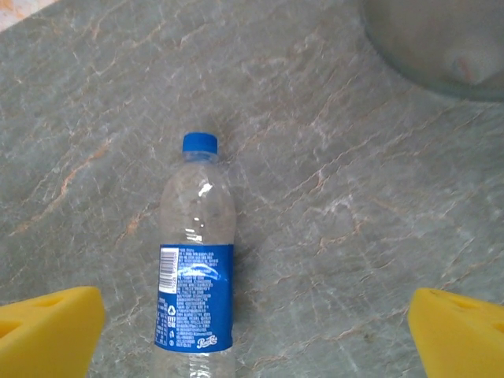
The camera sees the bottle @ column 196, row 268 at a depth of 0.225 m.
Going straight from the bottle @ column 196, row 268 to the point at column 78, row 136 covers 0.250 m.
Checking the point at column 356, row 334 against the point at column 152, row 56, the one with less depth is the point at column 356, row 334.
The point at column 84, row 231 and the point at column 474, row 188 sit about 0.369 m from each other.
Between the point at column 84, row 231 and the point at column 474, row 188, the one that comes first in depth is the point at column 474, row 188.
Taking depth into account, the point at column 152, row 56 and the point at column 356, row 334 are 0.345 m apart.
